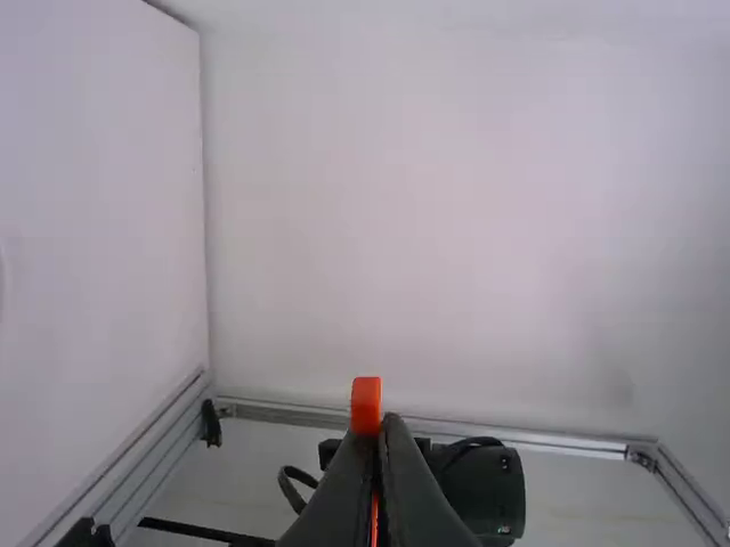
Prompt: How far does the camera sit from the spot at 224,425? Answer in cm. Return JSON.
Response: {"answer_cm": 104.1}

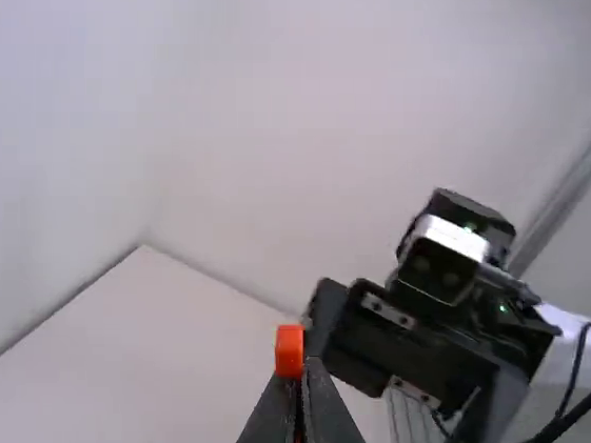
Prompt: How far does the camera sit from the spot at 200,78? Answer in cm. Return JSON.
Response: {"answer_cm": 89.1}

